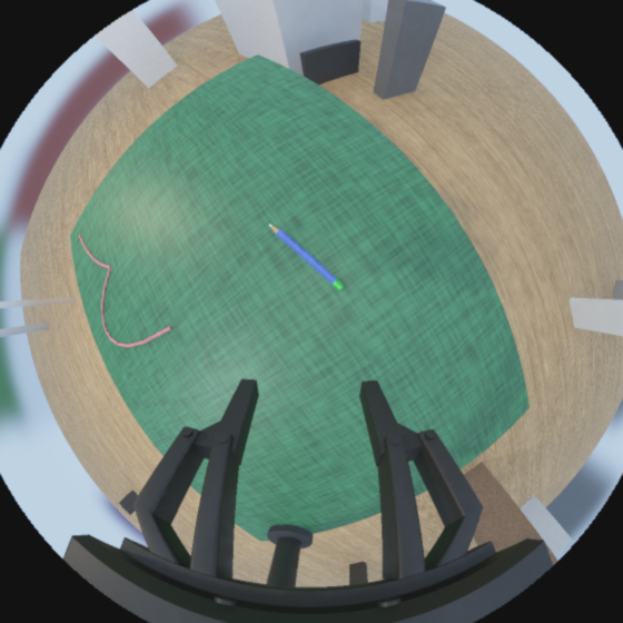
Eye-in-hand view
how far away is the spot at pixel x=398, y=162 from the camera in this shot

21.6 cm

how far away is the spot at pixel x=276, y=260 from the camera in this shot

23.7 cm

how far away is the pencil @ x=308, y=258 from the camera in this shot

22.7 cm

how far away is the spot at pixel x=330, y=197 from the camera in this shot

22.7 cm

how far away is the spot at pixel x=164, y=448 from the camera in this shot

27.8 cm

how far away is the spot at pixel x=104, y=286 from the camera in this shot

26.1 cm

